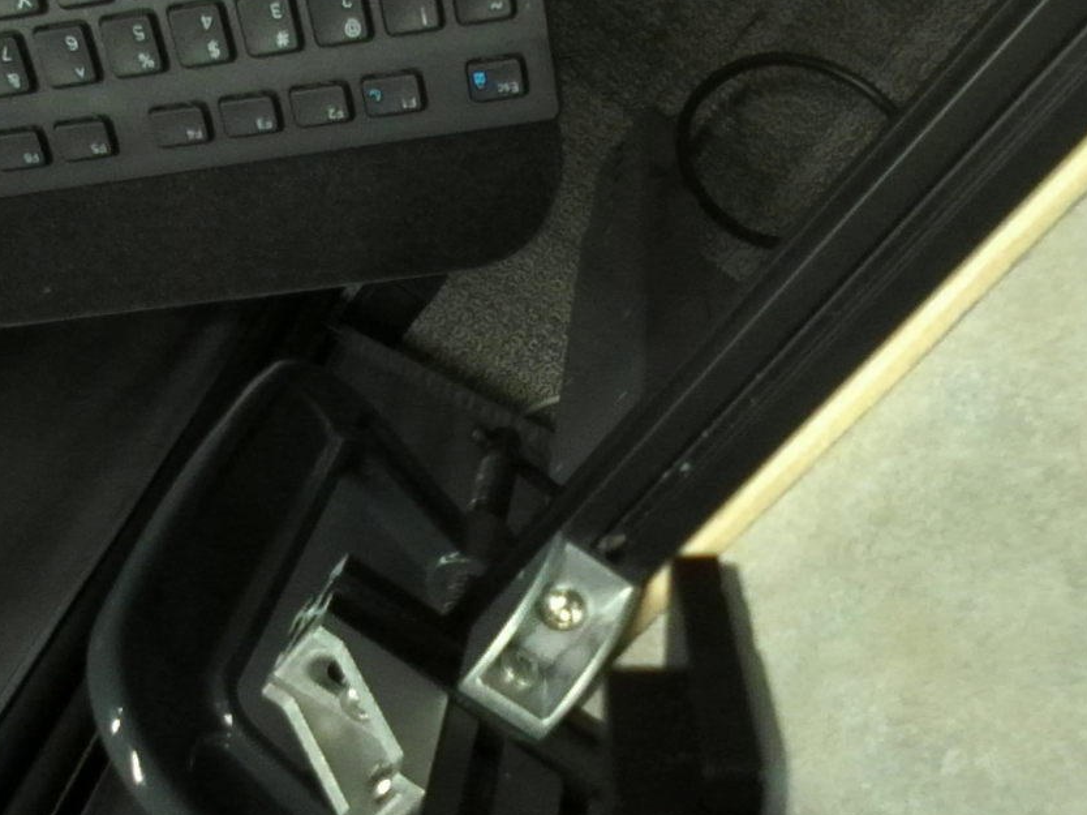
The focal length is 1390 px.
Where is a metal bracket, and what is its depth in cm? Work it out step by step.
Position in the image: (554, 626)
Opposite edges: (493, 713), (601, 562)
Size in the image = sqrt((601 - 493)^2 + (713 - 562)^2) = 186 px
True size ≈ 3.5 cm
Distance = focal length * true size / size in the image = 1390 * 3.5 / 186 = 26.2 cm
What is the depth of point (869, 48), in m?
1.036
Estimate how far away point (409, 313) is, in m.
1.189
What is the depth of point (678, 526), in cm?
25.8
